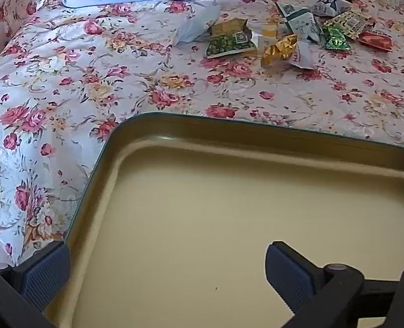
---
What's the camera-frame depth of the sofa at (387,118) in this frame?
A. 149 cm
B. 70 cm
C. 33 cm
C

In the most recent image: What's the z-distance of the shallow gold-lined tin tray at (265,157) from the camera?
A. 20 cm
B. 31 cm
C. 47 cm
B

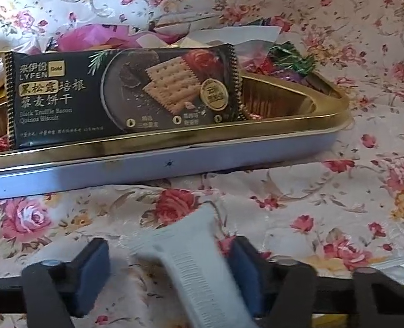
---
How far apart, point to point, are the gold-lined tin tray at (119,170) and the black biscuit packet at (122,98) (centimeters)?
4 cm

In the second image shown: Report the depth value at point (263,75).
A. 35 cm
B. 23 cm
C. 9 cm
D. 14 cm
B

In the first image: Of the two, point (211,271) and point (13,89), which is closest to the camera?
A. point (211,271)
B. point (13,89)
A

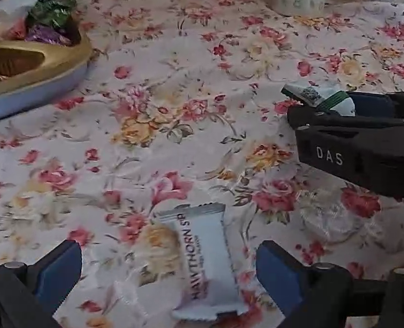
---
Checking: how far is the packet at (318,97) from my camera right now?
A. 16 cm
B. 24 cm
B

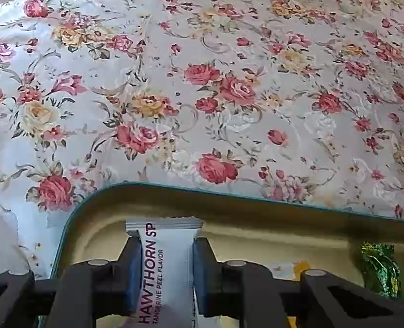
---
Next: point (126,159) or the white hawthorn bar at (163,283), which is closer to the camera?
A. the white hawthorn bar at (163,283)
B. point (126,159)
A

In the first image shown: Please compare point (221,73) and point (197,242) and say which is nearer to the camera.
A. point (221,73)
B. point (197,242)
B

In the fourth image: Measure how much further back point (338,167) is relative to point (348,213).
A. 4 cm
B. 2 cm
A

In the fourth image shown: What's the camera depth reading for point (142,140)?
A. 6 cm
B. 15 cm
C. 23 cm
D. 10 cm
C

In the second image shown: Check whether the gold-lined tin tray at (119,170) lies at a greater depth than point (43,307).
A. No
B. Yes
B

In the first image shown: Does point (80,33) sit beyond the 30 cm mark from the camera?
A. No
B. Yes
B

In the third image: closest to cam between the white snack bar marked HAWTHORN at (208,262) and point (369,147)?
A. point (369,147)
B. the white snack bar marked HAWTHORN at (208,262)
A

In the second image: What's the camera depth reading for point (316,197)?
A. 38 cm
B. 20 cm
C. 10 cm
B

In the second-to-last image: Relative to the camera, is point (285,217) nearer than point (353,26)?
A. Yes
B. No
A

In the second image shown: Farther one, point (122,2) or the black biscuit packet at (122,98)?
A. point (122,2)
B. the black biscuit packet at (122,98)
A

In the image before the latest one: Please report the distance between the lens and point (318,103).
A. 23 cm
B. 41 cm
A

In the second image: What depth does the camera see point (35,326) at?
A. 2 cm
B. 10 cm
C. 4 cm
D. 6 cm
D

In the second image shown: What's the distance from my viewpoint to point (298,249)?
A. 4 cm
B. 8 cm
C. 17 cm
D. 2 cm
C

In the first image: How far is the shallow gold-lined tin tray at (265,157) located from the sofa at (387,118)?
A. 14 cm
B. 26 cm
A

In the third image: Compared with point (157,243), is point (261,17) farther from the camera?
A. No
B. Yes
B

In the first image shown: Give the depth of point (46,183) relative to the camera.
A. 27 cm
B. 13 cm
A

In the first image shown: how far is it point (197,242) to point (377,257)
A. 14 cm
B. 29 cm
A

